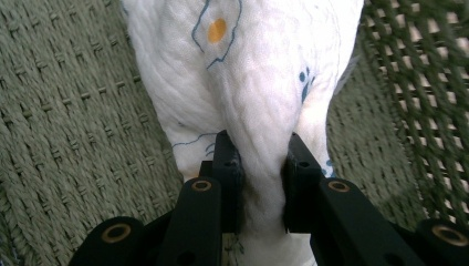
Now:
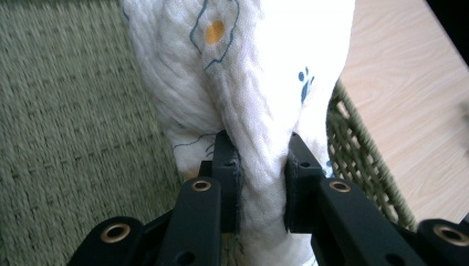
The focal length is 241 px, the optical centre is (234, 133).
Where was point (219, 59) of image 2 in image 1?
moved
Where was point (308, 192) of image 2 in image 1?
on the gripper
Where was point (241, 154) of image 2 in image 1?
moved
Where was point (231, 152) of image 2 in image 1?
on the gripper
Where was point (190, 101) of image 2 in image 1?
moved
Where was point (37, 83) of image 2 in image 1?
out of view
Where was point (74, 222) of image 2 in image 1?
[92, 184]
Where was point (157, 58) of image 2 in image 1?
moved
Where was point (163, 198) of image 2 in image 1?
hidden
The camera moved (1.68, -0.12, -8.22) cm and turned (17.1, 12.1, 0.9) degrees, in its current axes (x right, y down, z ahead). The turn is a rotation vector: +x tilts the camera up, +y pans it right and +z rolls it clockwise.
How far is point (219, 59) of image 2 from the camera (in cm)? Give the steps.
Same point in image 1: it moved, so can't triangulate
Depth by eye ≈ 8.2 cm
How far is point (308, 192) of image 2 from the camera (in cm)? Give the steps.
Same point in image 1: it moves with the camera, so can't triangulate
Depth by eye ≈ 7.7 cm
